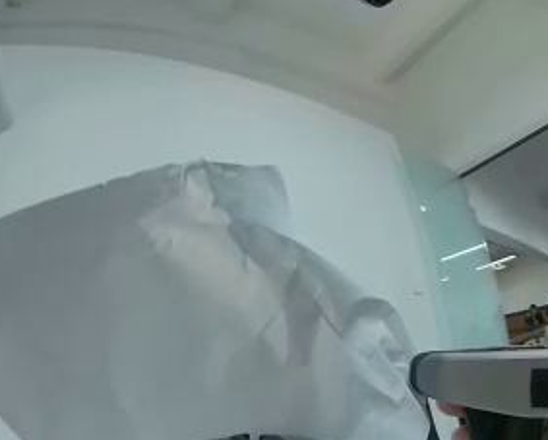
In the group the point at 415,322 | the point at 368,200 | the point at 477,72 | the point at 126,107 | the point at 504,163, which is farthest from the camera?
the point at 504,163

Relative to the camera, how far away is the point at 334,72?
2.06 meters

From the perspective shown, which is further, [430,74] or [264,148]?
[430,74]

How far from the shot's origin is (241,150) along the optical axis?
49.72 inches

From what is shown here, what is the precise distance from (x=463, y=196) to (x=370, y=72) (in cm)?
118.9

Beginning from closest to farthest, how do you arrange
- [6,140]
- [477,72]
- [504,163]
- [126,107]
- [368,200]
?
[6,140] → [126,107] → [368,200] → [477,72] → [504,163]

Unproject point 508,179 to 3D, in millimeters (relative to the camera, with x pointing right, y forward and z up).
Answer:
(2395, 2707, 549)

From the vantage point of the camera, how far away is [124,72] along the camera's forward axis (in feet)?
3.94

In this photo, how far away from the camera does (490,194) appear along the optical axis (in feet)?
8.32

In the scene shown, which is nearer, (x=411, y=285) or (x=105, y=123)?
(x=105, y=123)

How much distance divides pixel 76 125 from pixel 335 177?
114.1 centimetres

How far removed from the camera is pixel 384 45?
2.21 metres

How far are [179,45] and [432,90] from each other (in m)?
2.01

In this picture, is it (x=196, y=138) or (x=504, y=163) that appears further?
(x=504, y=163)

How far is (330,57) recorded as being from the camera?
2.07m

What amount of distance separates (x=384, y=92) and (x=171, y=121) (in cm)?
181.0

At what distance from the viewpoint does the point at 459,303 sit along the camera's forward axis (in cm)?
155.8

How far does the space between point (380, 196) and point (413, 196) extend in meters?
0.33

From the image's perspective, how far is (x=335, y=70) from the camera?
2.08m

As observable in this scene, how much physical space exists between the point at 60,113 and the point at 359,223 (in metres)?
1.34

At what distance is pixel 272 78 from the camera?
1.66 metres

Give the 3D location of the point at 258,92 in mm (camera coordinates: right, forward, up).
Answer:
(-73, 1529, 661)

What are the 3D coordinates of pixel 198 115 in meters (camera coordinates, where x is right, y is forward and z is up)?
(-0.312, 1.253, 0.455)
